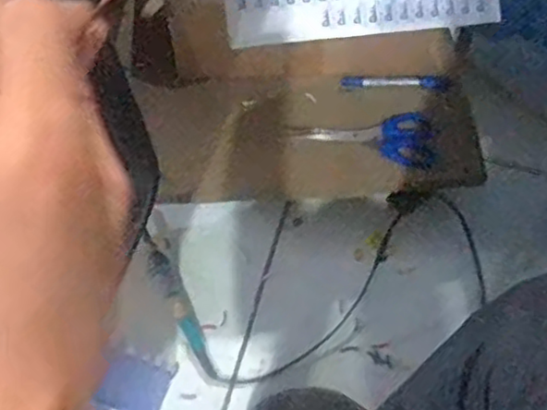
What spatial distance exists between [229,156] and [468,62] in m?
0.32

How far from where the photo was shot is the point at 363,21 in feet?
2.00

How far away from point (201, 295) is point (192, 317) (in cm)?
3.1

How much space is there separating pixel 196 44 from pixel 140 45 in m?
0.06

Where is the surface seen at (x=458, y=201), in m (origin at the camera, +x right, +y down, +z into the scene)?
(0.211, -0.005, 0.775)

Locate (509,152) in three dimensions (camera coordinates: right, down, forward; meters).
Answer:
(0.288, -0.065, 0.824)

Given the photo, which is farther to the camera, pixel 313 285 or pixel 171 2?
pixel 313 285

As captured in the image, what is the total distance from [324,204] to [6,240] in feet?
2.06

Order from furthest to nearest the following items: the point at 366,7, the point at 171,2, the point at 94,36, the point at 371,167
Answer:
the point at 371,167, the point at 171,2, the point at 366,7, the point at 94,36

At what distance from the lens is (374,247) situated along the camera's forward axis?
0.78m

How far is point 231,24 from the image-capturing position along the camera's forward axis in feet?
2.02

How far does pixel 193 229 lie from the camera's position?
0.81 meters

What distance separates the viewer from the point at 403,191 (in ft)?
2.53

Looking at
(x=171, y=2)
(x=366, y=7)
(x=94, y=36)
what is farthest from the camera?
(x=171, y=2)

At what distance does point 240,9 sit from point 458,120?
1.049 feet

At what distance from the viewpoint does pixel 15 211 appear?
0.15 meters

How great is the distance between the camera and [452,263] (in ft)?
2.53

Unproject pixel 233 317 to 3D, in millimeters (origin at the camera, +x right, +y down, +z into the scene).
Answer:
(-44, 121, 769)

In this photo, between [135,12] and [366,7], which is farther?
[135,12]

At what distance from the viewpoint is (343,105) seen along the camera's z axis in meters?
0.79

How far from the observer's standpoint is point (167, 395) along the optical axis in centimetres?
74.9

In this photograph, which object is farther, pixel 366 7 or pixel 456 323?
pixel 456 323

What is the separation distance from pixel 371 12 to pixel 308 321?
0.34 metres
